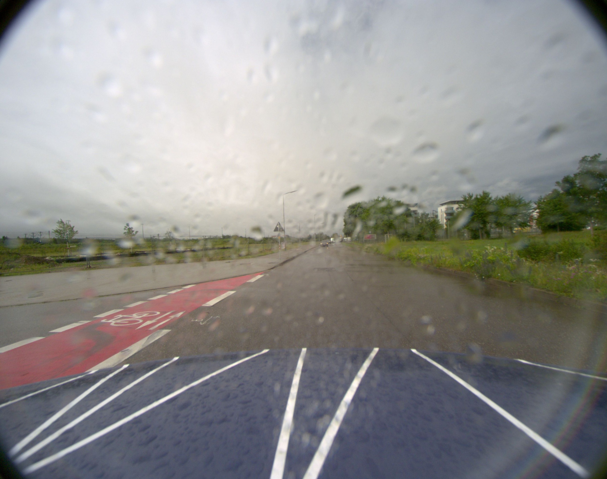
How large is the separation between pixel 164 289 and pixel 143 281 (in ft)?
8.61

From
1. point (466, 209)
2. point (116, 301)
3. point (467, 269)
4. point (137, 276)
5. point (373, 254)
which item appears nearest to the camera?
point (116, 301)

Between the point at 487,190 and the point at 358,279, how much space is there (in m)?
43.3

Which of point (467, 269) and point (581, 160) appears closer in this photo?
point (467, 269)

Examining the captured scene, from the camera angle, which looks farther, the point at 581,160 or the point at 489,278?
the point at 581,160

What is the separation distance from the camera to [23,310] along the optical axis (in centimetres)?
596

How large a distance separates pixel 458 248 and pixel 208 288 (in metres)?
21.0

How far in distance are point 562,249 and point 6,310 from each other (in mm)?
17660

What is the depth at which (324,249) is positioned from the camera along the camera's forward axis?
33383 mm

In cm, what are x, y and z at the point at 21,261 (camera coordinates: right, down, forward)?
(-2205, 155, 1660)

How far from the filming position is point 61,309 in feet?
19.1

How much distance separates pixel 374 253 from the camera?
21.4 metres

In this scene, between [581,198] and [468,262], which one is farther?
[581,198]

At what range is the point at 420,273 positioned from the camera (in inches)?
462

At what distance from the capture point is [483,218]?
3781cm

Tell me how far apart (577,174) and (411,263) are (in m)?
28.7

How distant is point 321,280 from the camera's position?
867cm

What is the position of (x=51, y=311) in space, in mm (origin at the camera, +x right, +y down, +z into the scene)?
(-6675, 1841, 5614)

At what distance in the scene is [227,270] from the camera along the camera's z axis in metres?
11.6

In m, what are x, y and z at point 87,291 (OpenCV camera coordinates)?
(-7.99, 1.82, 7.84)

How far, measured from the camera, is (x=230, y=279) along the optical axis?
9.18 m

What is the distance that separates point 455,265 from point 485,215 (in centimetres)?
3948

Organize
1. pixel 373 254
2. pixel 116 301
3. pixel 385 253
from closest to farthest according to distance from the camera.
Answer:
1. pixel 116 301
2. pixel 385 253
3. pixel 373 254
